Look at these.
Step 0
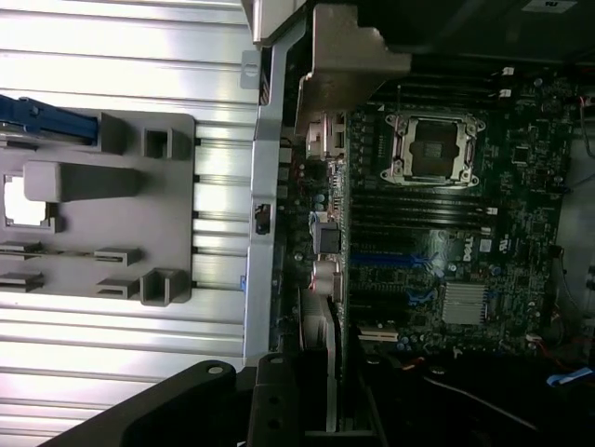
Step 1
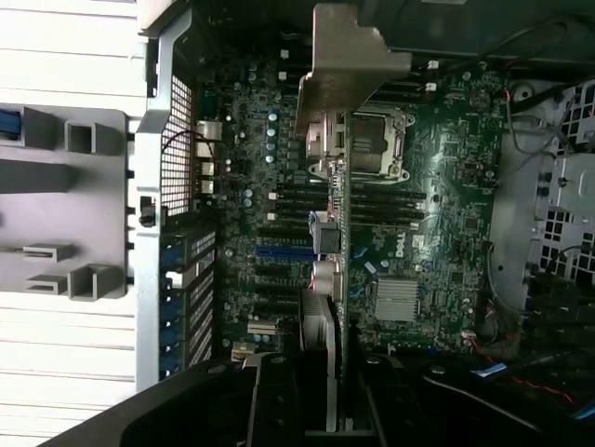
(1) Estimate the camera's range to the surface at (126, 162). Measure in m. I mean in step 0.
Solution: By my estimate, the surface at (126, 162) is 0.394 m from the camera.
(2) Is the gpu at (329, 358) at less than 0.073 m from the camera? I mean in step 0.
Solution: Nope
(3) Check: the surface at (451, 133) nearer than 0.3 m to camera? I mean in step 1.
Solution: Nope
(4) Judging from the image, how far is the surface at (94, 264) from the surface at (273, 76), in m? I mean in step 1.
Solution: The distance of the surface at (94, 264) from the surface at (273, 76) is about 0.282 m.
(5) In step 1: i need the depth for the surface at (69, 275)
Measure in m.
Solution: Along the camera's viewing axis, the surface at (69, 275) is 0.367 m out.
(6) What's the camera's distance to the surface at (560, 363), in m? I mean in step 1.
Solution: Looking through the camera, the surface at (560, 363) is about 0.322 m away.
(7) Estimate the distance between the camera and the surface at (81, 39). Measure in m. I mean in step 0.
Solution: The range from the camera to the surface at (81, 39) is 0.385 m.
